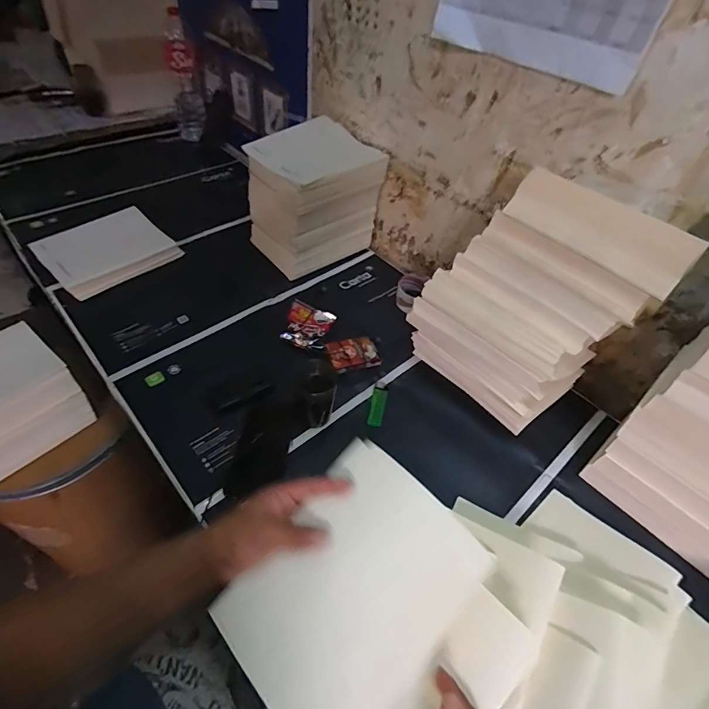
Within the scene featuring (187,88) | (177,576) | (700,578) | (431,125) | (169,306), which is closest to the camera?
(177,576)

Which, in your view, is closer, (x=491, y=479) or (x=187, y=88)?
(x=491, y=479)

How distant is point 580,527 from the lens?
56.6cm

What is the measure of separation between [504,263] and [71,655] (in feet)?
2.04

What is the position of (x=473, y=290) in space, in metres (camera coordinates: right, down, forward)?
(0.173, -0.093, 0.608)

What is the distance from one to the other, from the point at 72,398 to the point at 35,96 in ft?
4.00

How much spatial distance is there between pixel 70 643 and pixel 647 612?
57.8cm

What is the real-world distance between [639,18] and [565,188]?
18.7 centimetres

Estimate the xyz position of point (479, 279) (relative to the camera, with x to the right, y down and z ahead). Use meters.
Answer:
(0.180, -0.108, 0.602)

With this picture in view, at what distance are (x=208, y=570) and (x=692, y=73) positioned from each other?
2.383ft

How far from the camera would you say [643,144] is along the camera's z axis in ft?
1.73

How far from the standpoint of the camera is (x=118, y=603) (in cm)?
36.2

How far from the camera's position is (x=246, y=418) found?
645 mm

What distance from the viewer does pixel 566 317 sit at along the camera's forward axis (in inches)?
21.23

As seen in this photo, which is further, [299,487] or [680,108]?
[680,108]

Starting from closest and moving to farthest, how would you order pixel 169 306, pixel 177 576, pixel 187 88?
pixel 177 576
pixel 169 306
pixel 187 88

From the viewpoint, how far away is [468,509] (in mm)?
582

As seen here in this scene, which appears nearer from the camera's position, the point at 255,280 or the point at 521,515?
the point at 521,515

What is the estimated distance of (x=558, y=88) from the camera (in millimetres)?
564

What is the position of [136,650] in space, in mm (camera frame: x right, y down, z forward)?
(-249, 339, 478)

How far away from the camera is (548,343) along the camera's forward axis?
0.56 metres

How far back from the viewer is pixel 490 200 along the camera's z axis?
71.0 centimetres

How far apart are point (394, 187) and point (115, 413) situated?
2.409 feet
